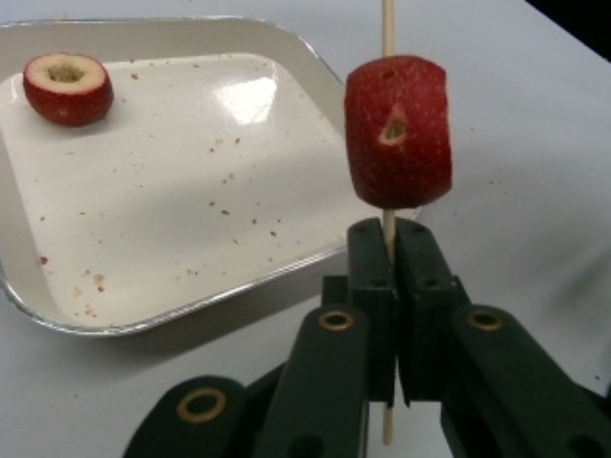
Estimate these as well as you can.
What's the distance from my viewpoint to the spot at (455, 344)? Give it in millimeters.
About 64 mm from the camera.

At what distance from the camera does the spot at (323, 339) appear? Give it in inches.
2.6 in from the camera.

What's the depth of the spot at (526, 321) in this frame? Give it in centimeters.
16.8 cm, roughly.

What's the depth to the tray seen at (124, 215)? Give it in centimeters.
Estimated at 15.6 cm.

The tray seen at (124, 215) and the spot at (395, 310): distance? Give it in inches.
It's about 4.6 in.

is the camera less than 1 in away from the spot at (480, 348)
Nope.

